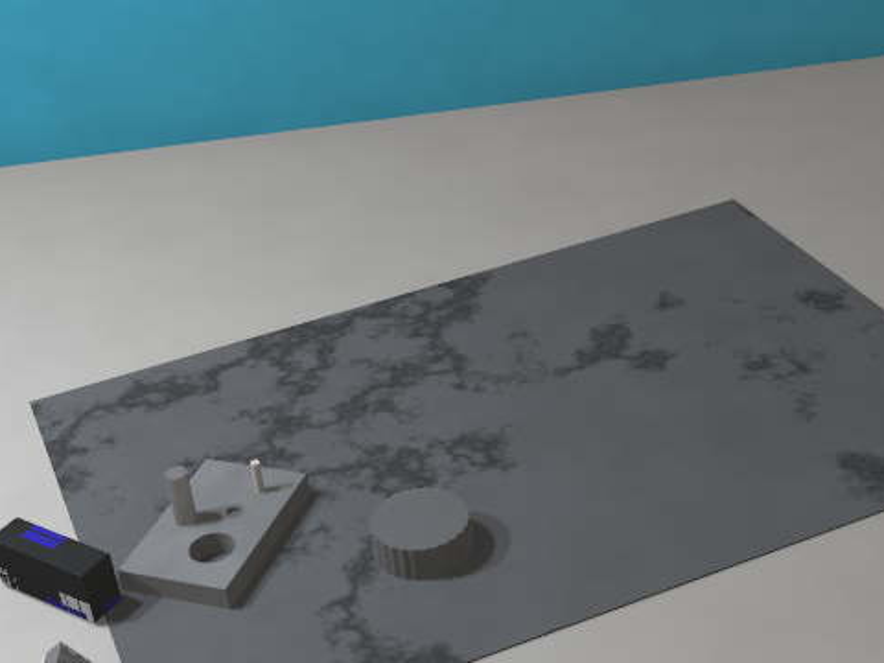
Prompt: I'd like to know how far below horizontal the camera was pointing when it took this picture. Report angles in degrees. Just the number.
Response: 31

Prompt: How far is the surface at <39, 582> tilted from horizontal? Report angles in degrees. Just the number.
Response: 90

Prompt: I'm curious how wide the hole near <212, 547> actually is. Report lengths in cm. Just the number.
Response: 2.8

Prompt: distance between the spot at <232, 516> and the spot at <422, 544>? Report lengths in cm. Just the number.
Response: 12.5

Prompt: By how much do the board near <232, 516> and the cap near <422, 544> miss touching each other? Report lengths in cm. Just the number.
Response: 5.9

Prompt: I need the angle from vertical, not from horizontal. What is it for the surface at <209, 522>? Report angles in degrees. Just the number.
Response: 90

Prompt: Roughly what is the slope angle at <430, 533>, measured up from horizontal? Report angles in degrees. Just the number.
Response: 0

